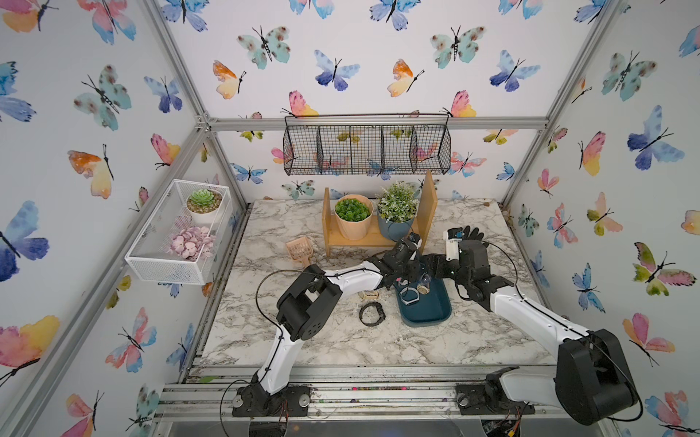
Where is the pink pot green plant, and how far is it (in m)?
(353, 212), 0.932 m
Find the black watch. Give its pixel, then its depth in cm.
(382, 317), 87.1 cm
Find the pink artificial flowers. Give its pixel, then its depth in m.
(193, 243), 0.635 m
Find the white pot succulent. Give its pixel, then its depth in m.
(202, 205), 0.726 m
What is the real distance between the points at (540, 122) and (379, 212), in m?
0.63
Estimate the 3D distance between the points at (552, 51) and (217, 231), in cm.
108.8
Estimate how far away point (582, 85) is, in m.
0.83
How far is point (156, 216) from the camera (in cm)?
66.7
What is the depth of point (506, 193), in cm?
121.0
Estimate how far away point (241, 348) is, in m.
0.85
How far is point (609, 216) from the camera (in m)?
0.74
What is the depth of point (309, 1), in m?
0.72
